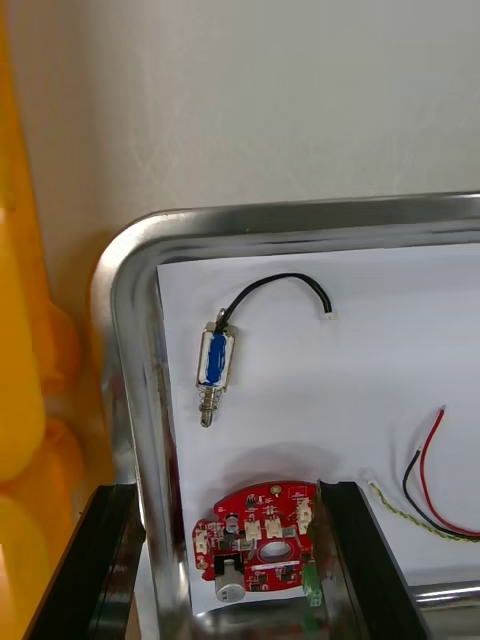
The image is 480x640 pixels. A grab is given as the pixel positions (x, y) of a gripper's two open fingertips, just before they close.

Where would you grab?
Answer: [[176, 344], [251, 363]]

